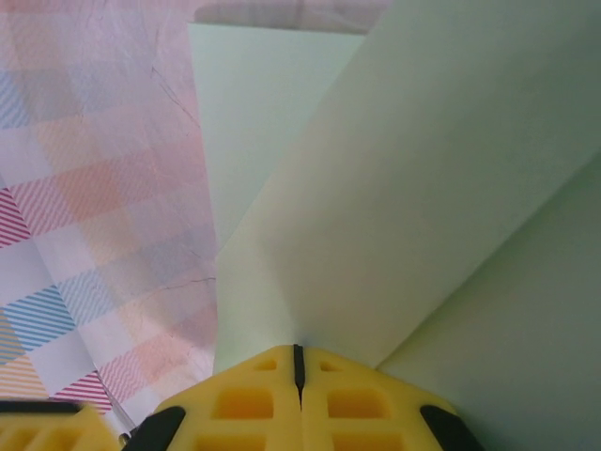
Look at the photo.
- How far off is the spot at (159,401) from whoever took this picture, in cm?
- About 28.6 cm.
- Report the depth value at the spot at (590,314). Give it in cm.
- About 4.2 cm.
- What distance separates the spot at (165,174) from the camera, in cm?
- About 11.4 cm.
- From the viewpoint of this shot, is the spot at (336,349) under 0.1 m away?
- Yes.
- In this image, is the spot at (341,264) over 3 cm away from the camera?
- Yes.
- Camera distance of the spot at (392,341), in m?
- About 0.068 m.
